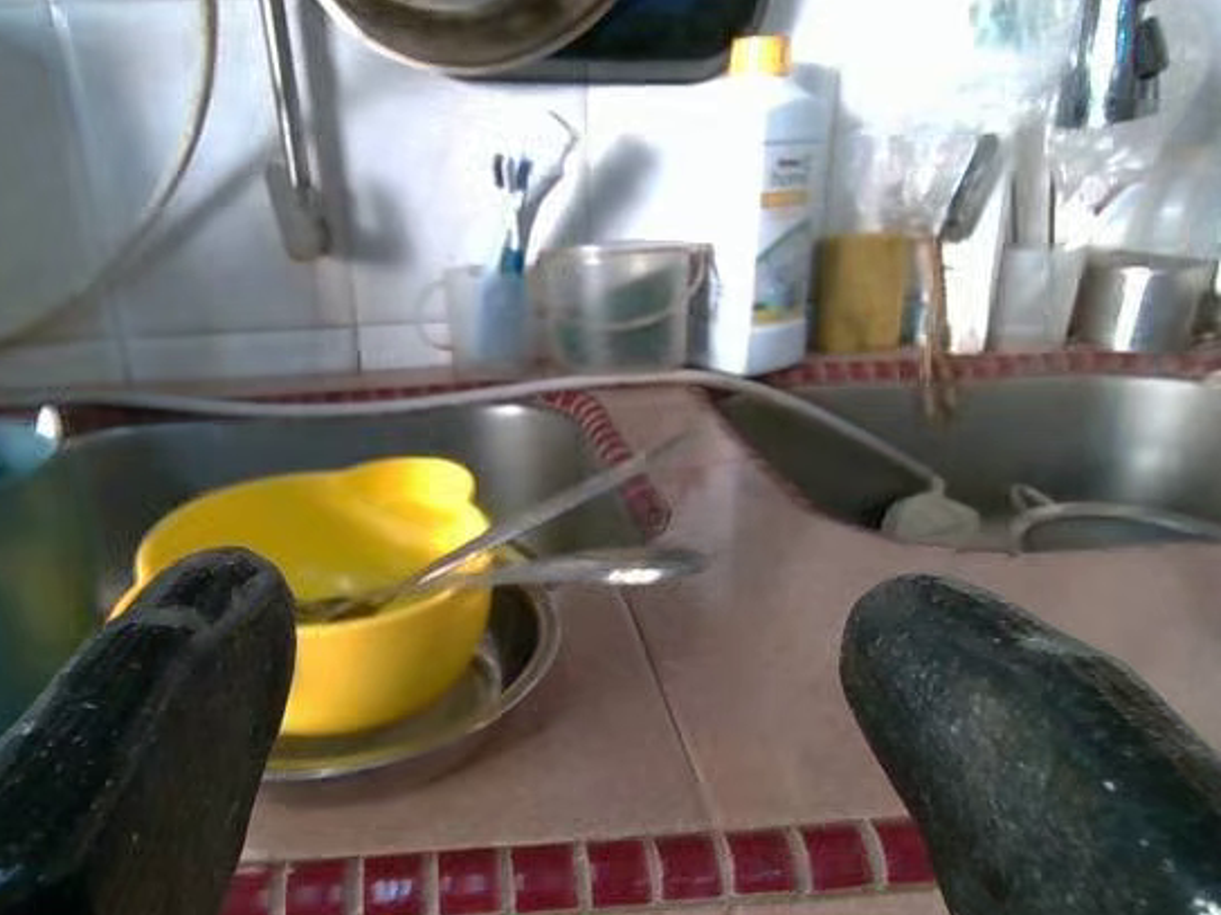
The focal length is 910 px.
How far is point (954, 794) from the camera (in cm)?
8.1
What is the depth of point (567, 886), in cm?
23.9
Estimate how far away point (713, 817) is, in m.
0.25
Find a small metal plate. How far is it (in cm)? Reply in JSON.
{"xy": [403, 754], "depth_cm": 24.1}
